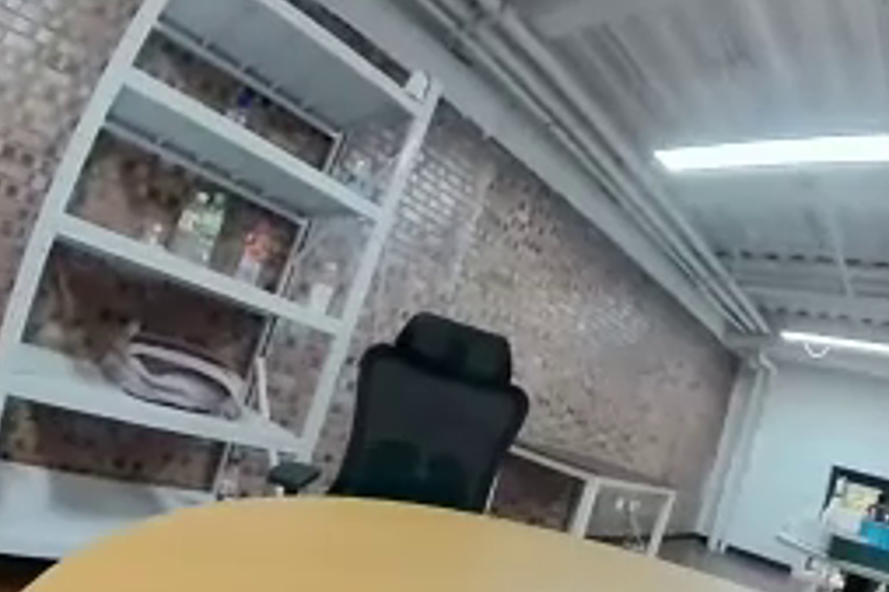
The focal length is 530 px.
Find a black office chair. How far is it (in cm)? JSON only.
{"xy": [439, 411], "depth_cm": 145.9}
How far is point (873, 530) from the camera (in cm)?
187.0
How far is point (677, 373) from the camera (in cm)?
485.1
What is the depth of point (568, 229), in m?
3.409
